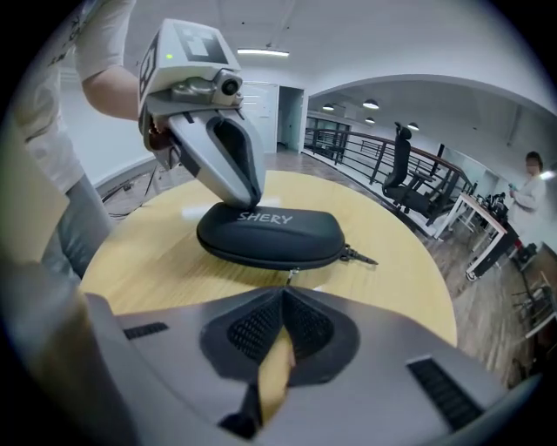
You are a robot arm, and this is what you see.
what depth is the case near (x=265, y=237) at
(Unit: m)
About 0.108 meters.
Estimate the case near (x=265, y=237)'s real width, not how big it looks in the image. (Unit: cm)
Around 5.6 centimeters across.
